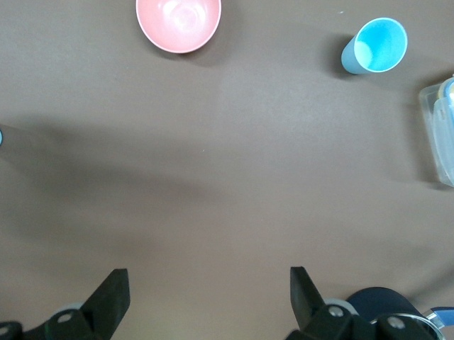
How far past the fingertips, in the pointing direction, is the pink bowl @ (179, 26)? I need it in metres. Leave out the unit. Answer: 0.342
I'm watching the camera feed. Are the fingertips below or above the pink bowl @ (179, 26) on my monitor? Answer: below
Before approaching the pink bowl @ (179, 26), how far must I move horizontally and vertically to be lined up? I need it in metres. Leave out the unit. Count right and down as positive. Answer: [-0.072, -0.273]
